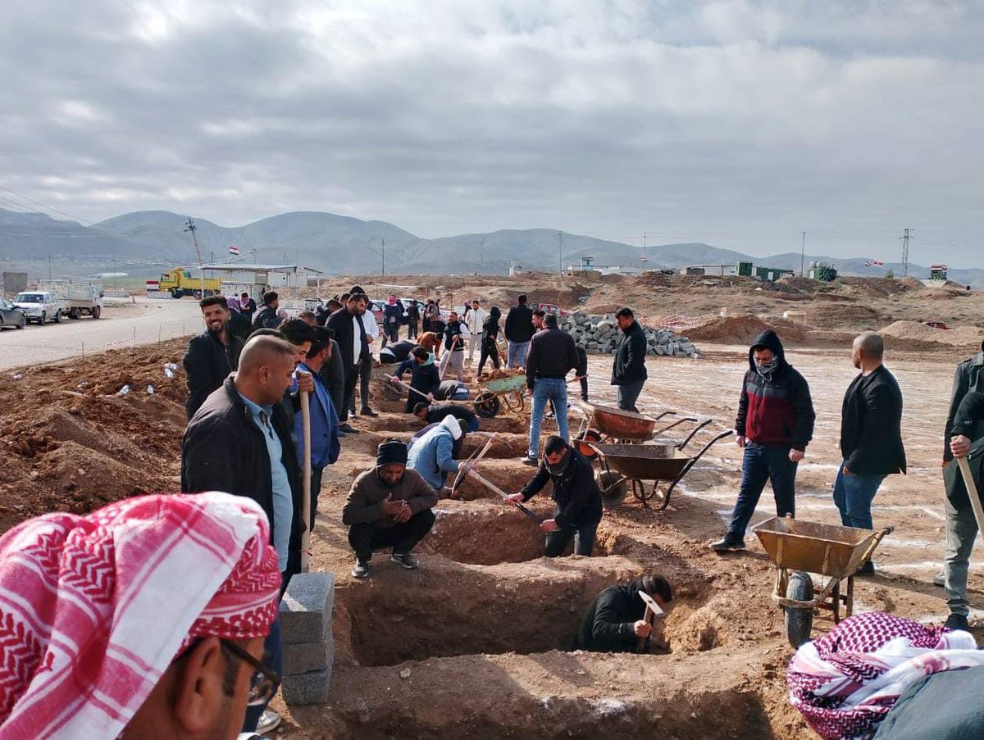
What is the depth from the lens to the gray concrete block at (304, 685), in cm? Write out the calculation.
Edge pixels: (281, 691), (331, 683)
Real span across the line of sight ≈ 27.4 cm
Apparent span = sqrt((331 - 281)^2 + (691 - 683)^2) = 51 px
Focal length ≈ 710 px
Depth = focal length * real span / apparent span = 710 * 27.4 / 51 = 381.5 cm
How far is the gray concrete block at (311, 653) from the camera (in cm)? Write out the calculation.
Edge pixels: (283, 660), (333, 652)
Real span across the line of sight ≈ 27.4 cm
Apparent span = sqrt((333 - 283)^2 + (660 - 652)^2) = 51 px
Depth = focal length * real span / apparent span = 710 * 27.4 / 51 = 381.5 cm
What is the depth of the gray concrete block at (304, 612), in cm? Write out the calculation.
Edge pixels: (306, 572), (306, 643)
Real span across the line of sight ≈ 37.8 cm
Apparent span = 643 - 572 = 71 px
Depth = focal length * real span / apparent span = 710 * 37.8 / 71 = 378.0 cm
